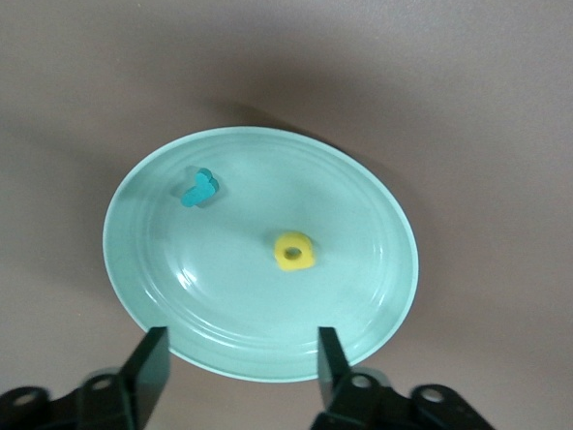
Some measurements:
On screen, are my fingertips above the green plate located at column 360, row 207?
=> no
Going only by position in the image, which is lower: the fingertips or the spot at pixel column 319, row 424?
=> the spot at pixel column 319, row 424
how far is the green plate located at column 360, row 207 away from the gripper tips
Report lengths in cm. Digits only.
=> 10.7
